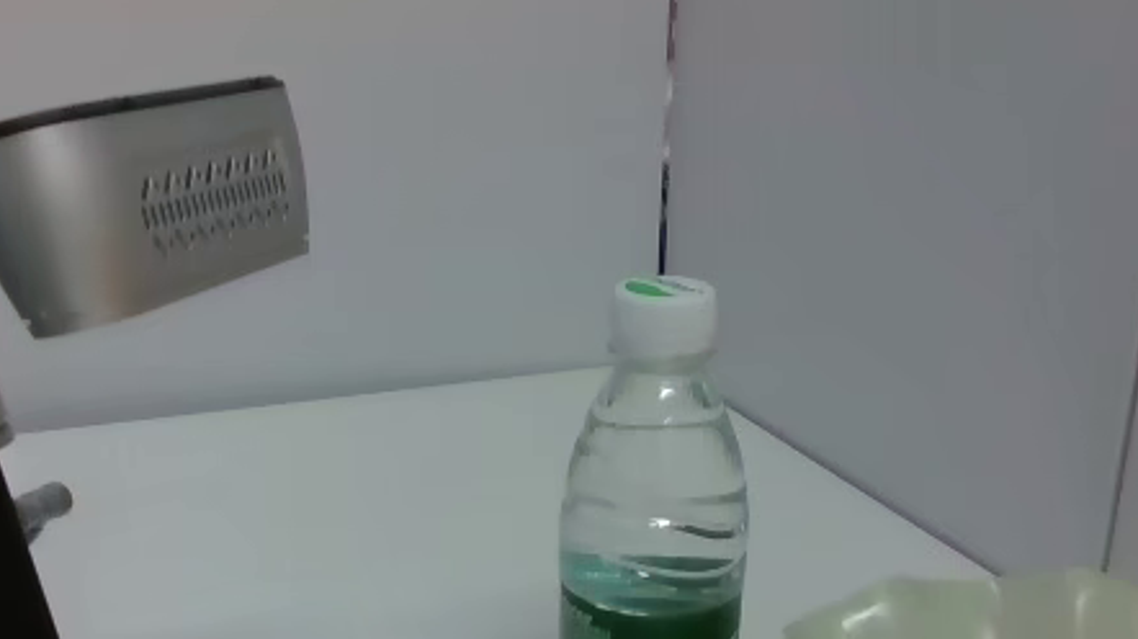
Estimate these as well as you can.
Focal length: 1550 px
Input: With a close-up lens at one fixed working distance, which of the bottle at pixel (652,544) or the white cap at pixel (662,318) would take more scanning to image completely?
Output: The bottle.
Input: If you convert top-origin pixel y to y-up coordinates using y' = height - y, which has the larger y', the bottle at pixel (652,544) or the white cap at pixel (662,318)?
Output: The white cap.
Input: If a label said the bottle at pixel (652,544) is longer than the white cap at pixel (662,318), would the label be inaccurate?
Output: No.
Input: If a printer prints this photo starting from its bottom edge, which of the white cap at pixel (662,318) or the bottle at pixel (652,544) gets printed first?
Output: The bottle.
